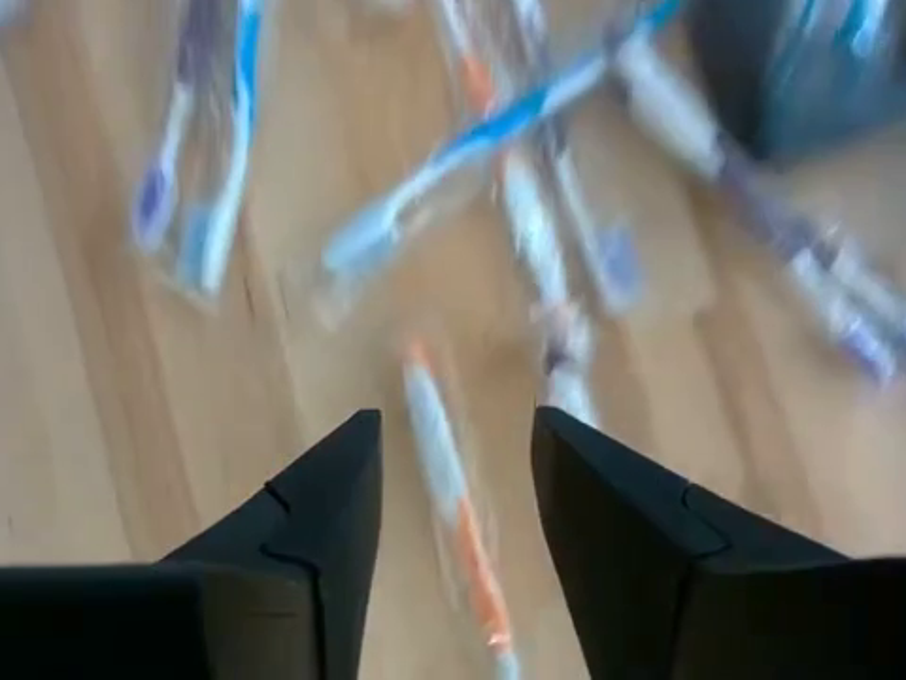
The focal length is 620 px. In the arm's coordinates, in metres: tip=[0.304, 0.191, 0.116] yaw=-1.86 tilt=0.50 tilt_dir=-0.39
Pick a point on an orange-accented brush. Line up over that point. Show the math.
Orange-accented brush: pixel (453, 510)
Spot straight below the gripper: (424, 427)
Gap right in the image ≈ 0.011 m
Gap up in the image ≈ -0.031 m
Image right, in the arm's axes = (cos(yaw), sin(yaw)) = (cos(-1.86), sin(-1.86)) = (-0.285, -0.958)
Image up, in the arm's axes = (-sin(yaw), cos(yaw)) = (0.958, -0.285)
Move = gap right × image right + gap up × image up = 0.011 × (-0.285, -0.958) + (-0.031) × (0.958, -0.285) = (-0.033, -0.002) m
Target = tip + move = (0.304, 0.191) + (-0.033, -0.002) = (0.271, 0.189) m
Distance to move = √((-0.033)² + (-0.002)²) = 0.033 m
Lined up before the move (within 0.02 m)? 0.033 ≥ 0.02, so no
